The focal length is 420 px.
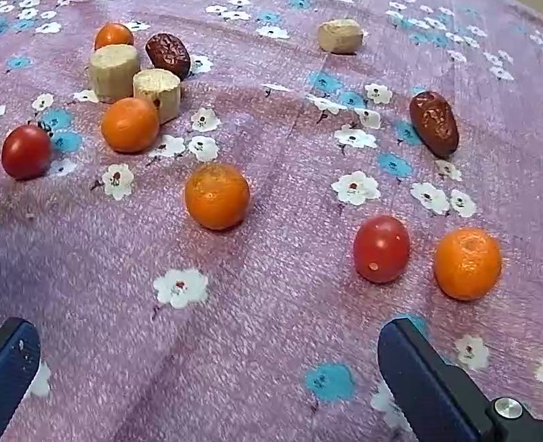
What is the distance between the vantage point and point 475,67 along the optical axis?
35.7cm

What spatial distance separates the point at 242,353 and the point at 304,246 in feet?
0.21

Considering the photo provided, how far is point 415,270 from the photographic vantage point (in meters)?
0.21

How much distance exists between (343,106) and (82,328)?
0.690 ft

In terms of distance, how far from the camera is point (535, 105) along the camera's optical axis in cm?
33.4

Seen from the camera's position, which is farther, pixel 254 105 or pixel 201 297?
pixel 254 105

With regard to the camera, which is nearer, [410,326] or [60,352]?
[410,326]

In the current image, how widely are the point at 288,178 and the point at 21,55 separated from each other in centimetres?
25.2

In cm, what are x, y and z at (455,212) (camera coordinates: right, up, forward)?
(11.3, 0.4, 23.7)

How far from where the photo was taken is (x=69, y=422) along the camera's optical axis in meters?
0.14

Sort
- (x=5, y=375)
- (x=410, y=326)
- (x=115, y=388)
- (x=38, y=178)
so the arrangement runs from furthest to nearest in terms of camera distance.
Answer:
(x=38, y=178)
(x=115, y=388)
(x=410, y=326)
(x=5, y=375)

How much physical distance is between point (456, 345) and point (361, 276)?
2.44 inches

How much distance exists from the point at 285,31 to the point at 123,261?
9.88 inches

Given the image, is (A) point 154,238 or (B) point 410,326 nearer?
(B) point 410,326

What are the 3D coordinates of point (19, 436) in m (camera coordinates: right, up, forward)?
(-0.100, -0.093, 0.133)

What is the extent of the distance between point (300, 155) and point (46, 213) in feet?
0.49

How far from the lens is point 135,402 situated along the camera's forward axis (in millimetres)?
152

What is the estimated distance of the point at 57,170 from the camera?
21.9cm

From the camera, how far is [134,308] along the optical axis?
0.585 feet

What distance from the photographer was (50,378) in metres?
0.15

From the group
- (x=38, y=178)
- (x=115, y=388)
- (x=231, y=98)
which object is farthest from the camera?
(x=231, y=98)

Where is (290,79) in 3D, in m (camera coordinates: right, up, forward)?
(0.015, 0.102, 0.289)

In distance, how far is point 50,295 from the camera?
174mm
